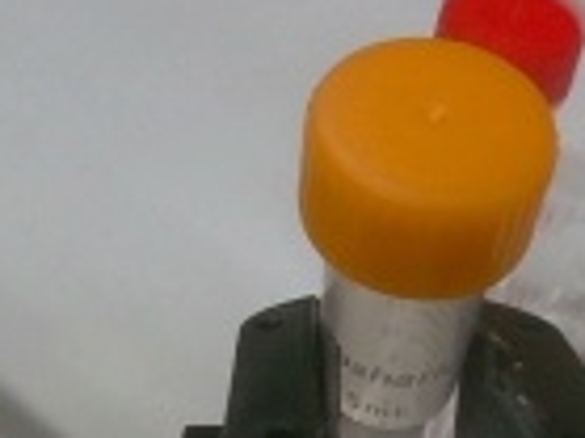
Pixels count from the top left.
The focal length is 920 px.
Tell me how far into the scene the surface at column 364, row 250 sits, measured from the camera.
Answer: 61 mm
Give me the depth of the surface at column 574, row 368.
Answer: 85 mm
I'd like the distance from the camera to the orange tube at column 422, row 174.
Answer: 58 mm
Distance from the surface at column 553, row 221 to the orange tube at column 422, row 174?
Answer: 134 mm
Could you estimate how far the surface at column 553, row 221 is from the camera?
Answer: 185 mm
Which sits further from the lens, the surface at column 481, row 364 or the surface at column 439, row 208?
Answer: the surface at column 481, row 364
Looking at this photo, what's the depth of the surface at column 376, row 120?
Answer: 61 mm
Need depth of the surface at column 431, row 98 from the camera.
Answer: 62 mm
